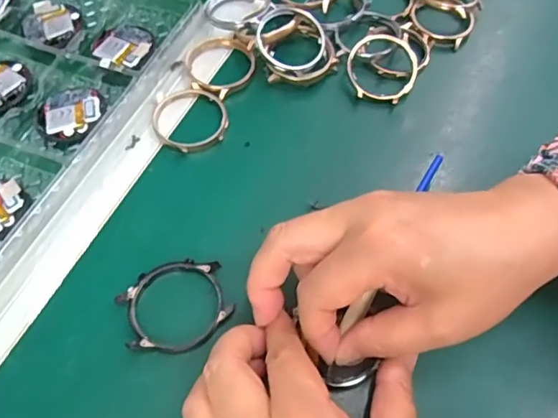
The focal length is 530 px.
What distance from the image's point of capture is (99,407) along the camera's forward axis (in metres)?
0.253

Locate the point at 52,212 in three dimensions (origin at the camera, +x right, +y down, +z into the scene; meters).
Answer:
(-0.126, 0.002, 0.302)

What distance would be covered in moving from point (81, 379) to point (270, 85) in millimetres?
207

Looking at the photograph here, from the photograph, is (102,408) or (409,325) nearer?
(409,325)

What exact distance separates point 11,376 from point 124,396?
0.056 meters

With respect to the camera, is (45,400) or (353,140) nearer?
(45,400)

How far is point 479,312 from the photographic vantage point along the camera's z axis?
8.39 inches

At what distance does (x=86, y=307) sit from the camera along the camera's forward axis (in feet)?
0.900

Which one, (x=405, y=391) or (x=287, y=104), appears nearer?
(x=405, y=391)

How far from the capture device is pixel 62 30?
370 mm

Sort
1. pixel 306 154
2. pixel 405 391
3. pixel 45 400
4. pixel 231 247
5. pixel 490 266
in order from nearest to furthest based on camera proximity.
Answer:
pixel 490 266 → pixel 405 391 → pixel 45 400 → pixel 231 247 → pixel 306 154

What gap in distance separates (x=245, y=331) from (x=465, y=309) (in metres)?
0.100

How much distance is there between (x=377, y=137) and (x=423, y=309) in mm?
145

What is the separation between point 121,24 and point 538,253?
303mm

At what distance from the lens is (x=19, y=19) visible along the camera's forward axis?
384mm

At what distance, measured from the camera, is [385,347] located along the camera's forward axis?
231 millimetres

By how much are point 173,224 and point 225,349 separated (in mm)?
96

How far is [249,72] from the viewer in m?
0.353

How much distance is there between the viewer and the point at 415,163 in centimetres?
32.3

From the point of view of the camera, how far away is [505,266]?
0.209 m

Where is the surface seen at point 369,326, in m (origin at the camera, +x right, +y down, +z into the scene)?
(0.041, 0.053, 0.236)

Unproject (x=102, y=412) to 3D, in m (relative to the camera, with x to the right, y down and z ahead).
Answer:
(-0.082, 0.095, 0.252)

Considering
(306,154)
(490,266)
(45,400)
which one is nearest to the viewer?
(490,266)
